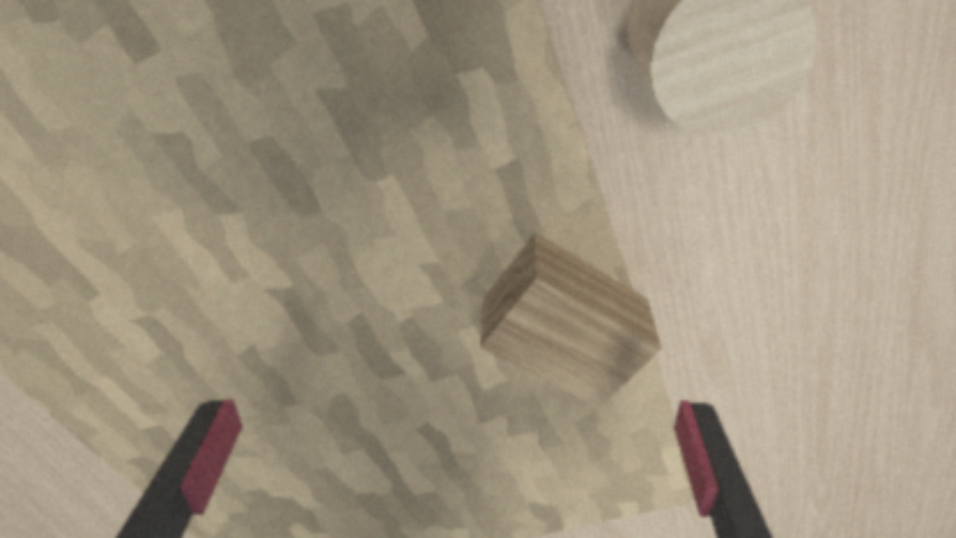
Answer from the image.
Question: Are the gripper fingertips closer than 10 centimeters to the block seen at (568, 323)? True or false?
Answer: true

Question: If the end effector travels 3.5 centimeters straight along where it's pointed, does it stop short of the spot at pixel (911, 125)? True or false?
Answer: true

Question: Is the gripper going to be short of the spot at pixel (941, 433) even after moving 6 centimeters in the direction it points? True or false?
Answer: true

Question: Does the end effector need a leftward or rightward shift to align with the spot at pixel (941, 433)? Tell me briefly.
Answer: To center on the spot at pixel (941, 433), the arm must translate right.

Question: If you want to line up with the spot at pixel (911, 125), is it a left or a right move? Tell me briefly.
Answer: Compared with the jaws, the spot at pixel (911, 125) is off to the right.

